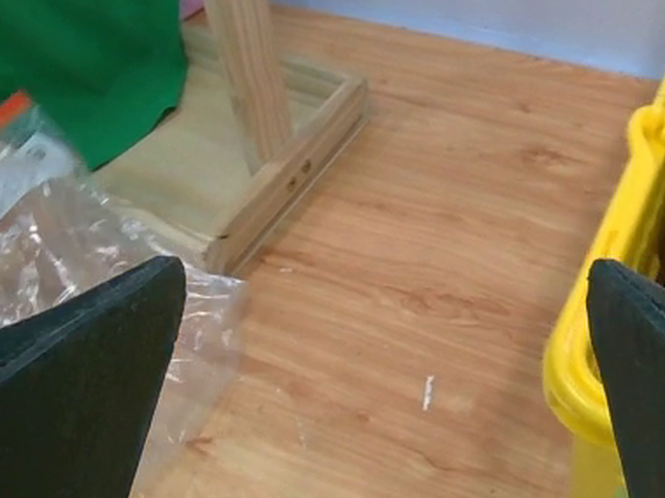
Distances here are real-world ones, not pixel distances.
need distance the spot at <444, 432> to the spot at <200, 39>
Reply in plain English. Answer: 18.8 inches
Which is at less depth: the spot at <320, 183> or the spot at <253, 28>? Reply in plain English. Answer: the spot at <253, 28>
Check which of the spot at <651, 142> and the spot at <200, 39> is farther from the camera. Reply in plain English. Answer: The spot at <200, 39>, it's more distant.
